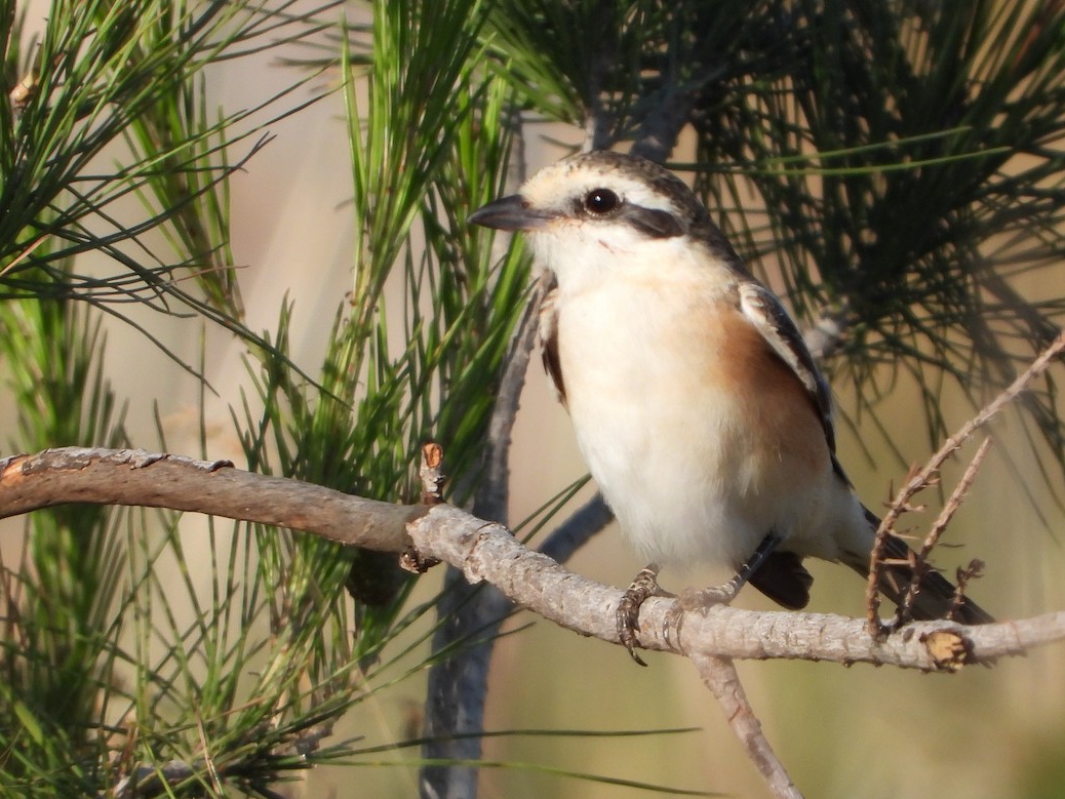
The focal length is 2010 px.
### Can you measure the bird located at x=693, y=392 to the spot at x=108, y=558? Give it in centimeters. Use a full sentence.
A string stretched from the bird located at x=693, y=392 to the spot at x=108, y=558 would measure 11.9 cm.

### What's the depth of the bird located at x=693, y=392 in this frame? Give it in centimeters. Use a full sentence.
The z-distance from the camera to the bird located at x=693, y=392 is 40.1 cm.

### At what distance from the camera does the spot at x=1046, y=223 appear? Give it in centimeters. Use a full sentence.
The depth of the spot at x=1046, y=223 is 39.1 cm.

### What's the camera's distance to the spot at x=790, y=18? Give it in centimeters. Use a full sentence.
Seen from the camera, the spot at x=790, y=18 lies at a depth of 39.8 cm.

